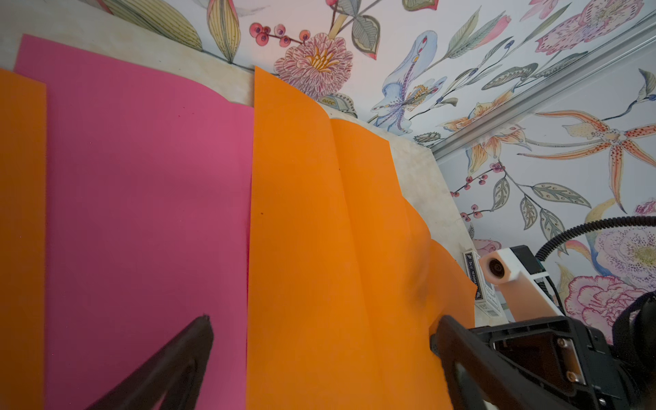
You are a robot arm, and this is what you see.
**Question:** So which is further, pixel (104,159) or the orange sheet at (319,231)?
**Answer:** orange sheet at (319,231)

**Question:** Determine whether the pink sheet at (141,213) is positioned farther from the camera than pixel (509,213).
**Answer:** no

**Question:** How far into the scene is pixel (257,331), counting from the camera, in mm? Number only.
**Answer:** 131

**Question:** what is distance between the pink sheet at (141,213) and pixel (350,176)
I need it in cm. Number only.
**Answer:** 18.9

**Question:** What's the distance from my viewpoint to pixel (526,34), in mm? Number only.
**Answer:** 314

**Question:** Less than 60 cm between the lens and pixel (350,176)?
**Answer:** yes

